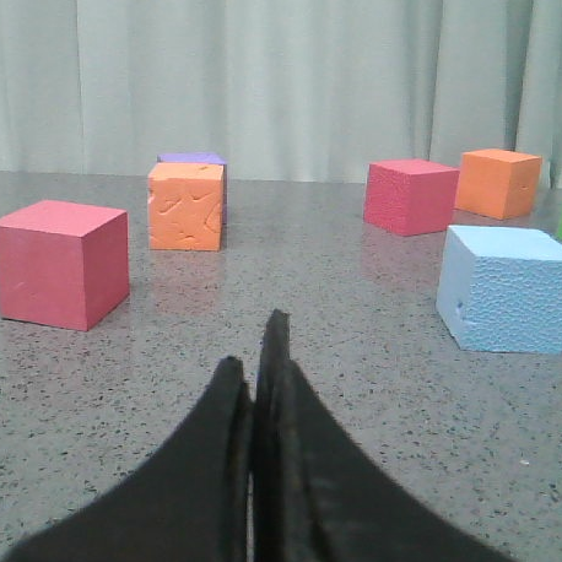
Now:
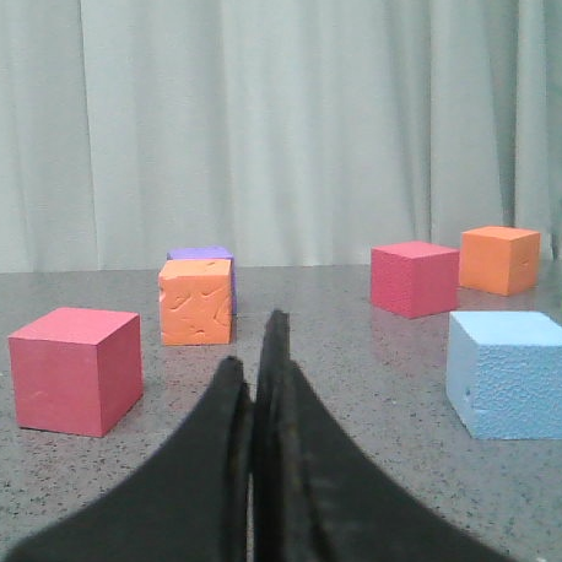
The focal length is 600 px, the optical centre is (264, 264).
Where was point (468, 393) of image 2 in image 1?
[460, 305]
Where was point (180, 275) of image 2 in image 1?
[171, 177]
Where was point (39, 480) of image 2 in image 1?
[22, 368]
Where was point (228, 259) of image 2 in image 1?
[221, 165]
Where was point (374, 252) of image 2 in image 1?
[372, 167]
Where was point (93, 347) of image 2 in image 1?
[79, 240]
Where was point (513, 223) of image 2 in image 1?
[514, 148]
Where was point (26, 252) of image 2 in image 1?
[9, 150]
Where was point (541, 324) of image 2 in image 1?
[541, 240]
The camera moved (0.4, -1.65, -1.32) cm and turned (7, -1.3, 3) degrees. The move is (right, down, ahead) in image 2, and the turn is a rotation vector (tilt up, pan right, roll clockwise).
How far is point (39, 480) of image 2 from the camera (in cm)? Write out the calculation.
Match in image 1: (22, 368)
Lens distortion: small
Corrected for the turn = (22, 368) rotated by (-7, 1.3, -3) degrees = (38, 457)
Shift in y = 457 − 480 = -23 px
Pixels from centre = 457 − 264 = 193 px
Depth = (focal length × move down − pixels from centre × move ahead) / shift = (600 × (-1.65) − 193 × (-1.32)) / (-23) = (-990 − (-254.76)) / (-23) = -735.24 / (-23) = 32.0 cm
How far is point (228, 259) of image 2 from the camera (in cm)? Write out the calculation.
Match in image 1: (221, 165)
Lens distortion: small
Corrected for the turn = (221, 165) rotated by (-7, 1.3, -3) degrees = (232, 241)
Shift in y = 241 − 259 = -18 px
Pixels from centre = 241 − 264 = -23 px
Depth = (focal length × move down − pixels from centre × move ahead) / shift = (600 × (-1.65) − (-23) × (-1.32)) / (-18) = (-990 − 30.36) / (-18) = -1020.36 / (-18) = 56.7 cm
